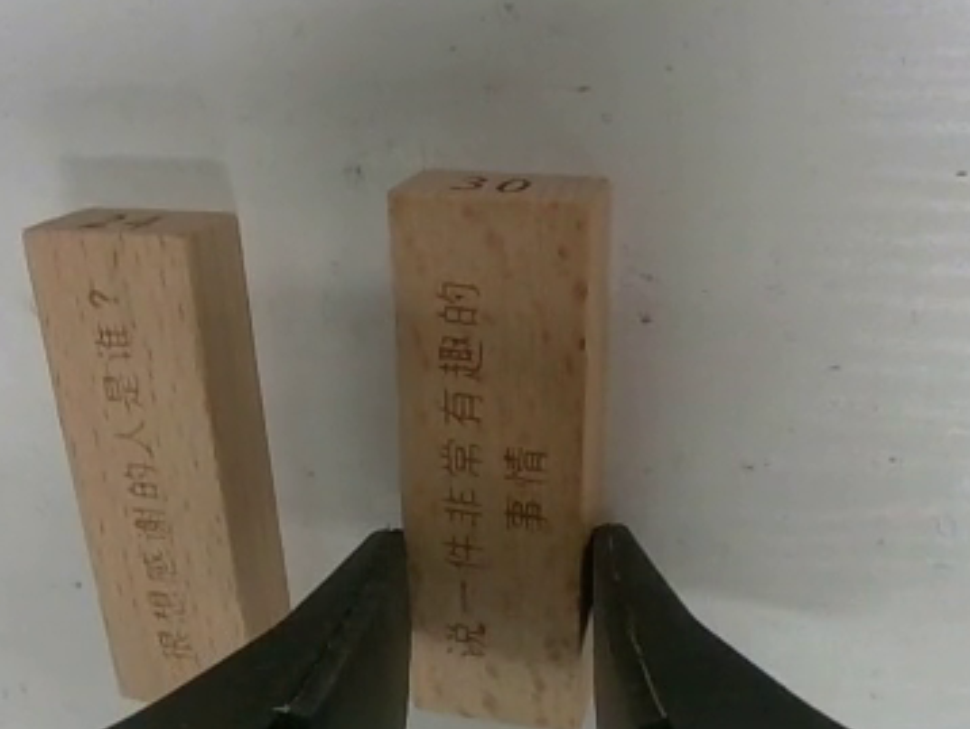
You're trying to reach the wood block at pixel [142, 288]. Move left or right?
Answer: Left
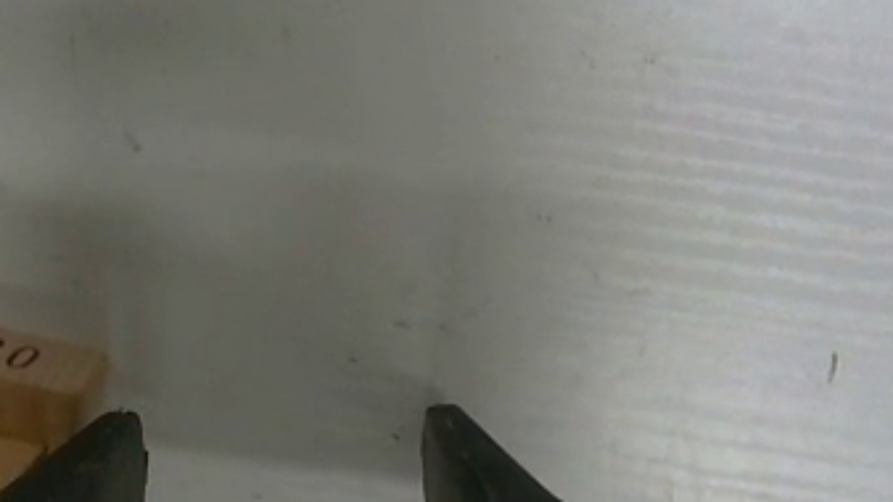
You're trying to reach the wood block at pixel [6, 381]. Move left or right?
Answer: Left
